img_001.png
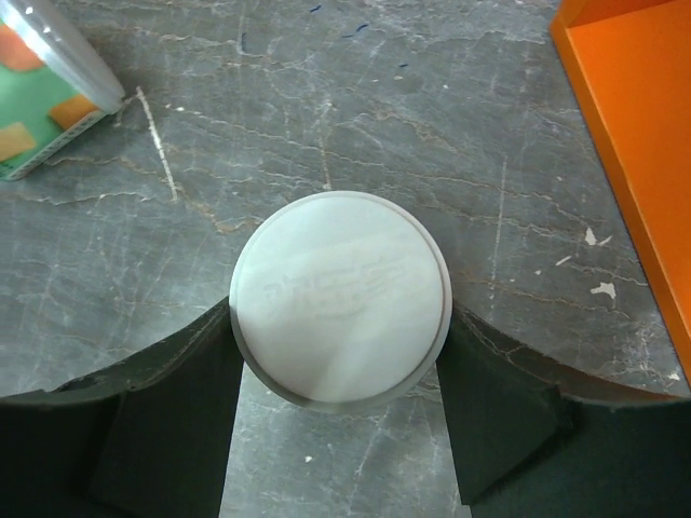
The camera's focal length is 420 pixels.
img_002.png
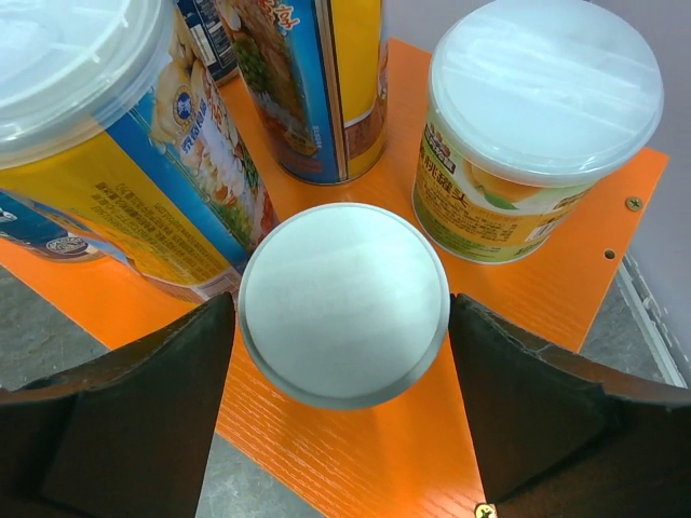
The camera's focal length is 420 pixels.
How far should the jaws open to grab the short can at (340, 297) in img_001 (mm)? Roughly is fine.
65 mm.
